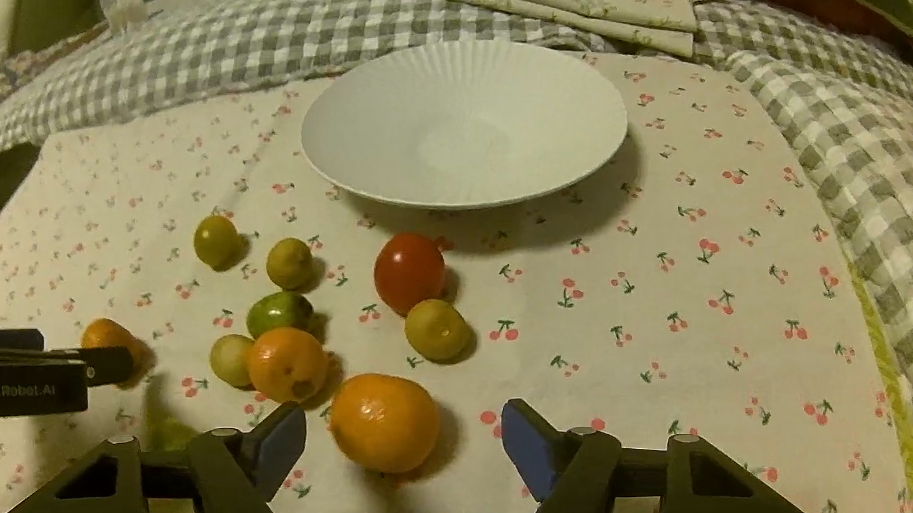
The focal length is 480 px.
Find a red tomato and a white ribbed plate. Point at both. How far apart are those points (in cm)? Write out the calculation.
Red tomato: pixel (409, 273), depth: about 21.9 cm
White ribbed plate: pixel (463, 136), depth: about 32.1 cm
Offset across the image: about 10.9 cm
Depth offset = 32.1 - 21.9 = 10.2 cm
Total distance = sqrt(offset across the image^2 + depth offset^2) = sqrt(10.9^2 + 10.2^2) = 14.9 cm
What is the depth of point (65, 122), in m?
0.479
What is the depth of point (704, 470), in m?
0.073
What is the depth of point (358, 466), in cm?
18.8
